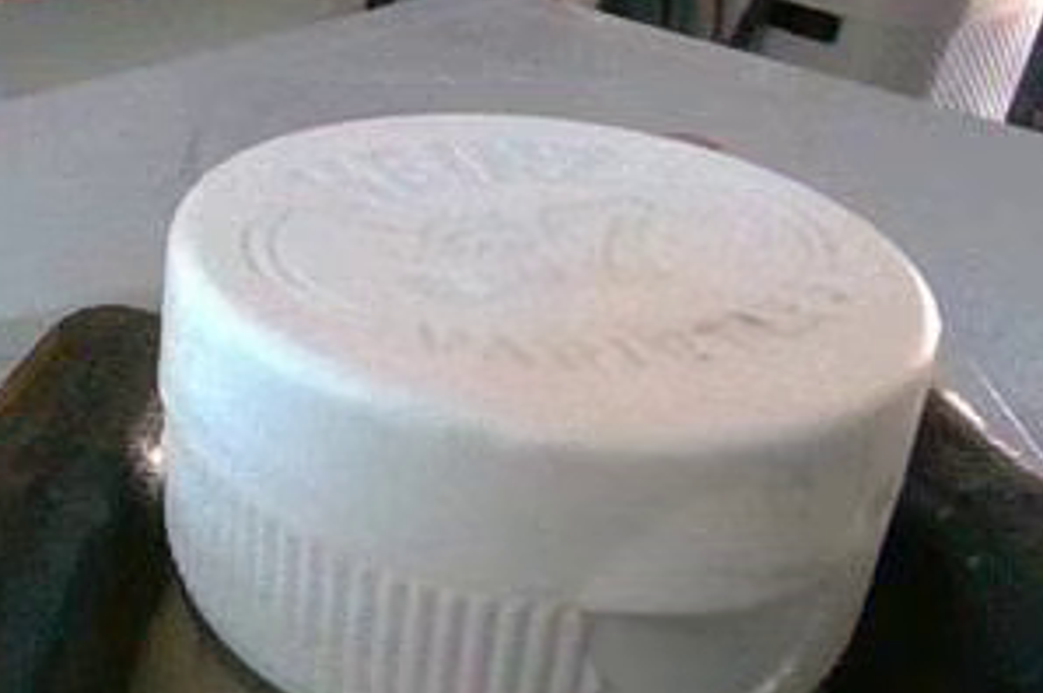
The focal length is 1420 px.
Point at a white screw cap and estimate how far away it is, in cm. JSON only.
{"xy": [547, 404], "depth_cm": 5.7}
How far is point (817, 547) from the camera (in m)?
0.06
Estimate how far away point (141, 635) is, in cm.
7.5
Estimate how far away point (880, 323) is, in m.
0.07
